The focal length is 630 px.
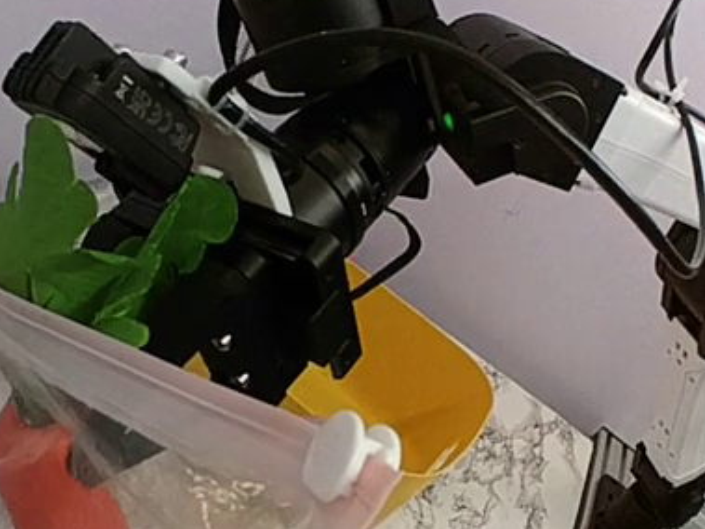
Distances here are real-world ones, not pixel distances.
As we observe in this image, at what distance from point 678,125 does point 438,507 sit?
0.404 m

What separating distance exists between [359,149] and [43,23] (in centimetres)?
50.2

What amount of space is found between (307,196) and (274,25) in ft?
0.213

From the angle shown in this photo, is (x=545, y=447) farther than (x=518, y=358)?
No

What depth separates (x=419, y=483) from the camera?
42.1cm

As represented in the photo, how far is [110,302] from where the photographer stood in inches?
6.32

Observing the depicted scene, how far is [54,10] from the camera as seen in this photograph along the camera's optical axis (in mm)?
572

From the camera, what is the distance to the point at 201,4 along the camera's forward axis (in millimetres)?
769

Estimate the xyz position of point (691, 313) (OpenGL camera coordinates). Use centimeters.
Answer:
(24.9, -3.3, -41.7)

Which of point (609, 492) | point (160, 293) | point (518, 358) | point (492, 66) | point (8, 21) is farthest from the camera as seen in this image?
point (518, 358)

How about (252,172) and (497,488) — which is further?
(497,488)

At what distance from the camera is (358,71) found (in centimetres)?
23.3

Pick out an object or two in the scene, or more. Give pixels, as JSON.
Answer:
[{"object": "clear zip-top bag", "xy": [214, 474]}]

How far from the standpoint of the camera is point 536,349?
840 mm

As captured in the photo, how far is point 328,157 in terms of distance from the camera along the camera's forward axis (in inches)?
9.18

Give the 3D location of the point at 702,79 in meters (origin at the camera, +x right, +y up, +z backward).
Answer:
(0.425, 0.224, -0.661)

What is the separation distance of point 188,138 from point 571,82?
0.166 m

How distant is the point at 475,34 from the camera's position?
10.67 inches
